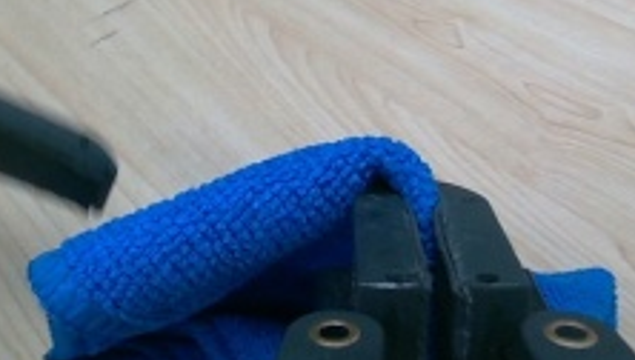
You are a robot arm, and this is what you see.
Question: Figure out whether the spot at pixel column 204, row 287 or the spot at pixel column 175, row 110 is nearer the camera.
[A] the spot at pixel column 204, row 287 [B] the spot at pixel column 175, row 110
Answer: A

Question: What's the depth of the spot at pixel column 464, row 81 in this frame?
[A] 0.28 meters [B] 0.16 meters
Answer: A

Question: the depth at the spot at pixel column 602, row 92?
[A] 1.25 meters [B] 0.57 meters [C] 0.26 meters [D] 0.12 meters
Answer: C

